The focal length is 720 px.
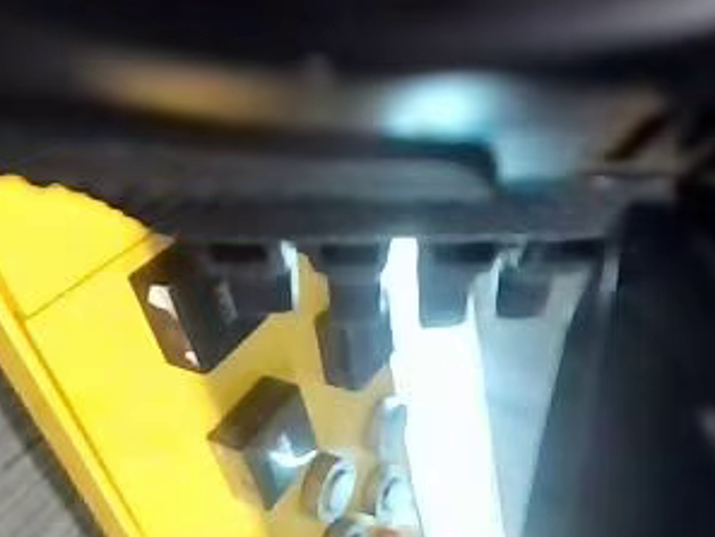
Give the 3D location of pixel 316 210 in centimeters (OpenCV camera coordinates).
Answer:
(-0.4, -0.5, 6.9)

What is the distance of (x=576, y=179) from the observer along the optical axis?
5.8cm

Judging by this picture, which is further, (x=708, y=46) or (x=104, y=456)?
(x=104, y=456)

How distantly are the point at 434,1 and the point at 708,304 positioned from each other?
0.088 ft

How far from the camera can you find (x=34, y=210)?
0.639 meters

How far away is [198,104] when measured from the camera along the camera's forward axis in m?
0.052

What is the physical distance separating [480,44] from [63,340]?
27.27 inches

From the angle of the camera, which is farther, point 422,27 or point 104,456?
point 104,456

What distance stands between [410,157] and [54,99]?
0.025 metres

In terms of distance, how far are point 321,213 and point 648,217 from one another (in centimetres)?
3.0

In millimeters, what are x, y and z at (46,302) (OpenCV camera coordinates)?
(-276, 33, 659)

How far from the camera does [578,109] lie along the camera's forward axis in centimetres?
5.0

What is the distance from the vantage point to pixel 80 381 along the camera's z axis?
0.697 metres

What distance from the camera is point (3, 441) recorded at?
0.913 metres

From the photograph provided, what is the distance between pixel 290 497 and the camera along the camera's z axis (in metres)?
0.967

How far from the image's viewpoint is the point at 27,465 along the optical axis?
95.0 cm

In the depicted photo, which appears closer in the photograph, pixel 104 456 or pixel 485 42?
pixel 485 42

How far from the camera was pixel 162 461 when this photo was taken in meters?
0.804

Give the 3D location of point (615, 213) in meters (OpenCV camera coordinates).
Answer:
(0.022, -0.005, 0.062)

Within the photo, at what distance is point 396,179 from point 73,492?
3.580ft
